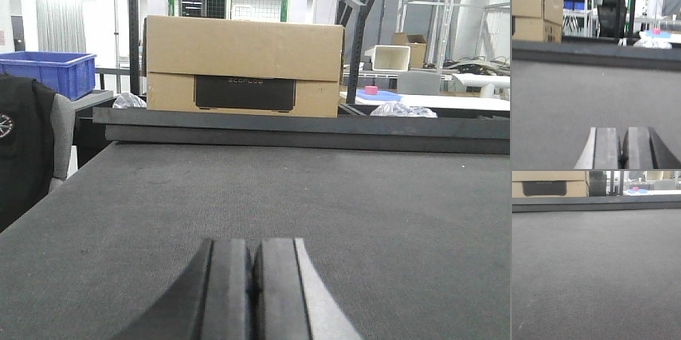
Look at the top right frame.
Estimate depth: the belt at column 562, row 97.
Approx. 62.3 centimeters.
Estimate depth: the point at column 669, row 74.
Approx. 85.7 centimeters.
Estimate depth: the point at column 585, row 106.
Approx. 57.2 centimeters.
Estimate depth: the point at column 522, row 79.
Approx. 75.8 centimeters.
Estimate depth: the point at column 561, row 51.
Approx. 96.0 centimeters.
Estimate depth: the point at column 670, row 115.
Approx. 54.1 centimeters.
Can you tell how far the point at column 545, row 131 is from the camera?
Approx. 46.4 centimeters.
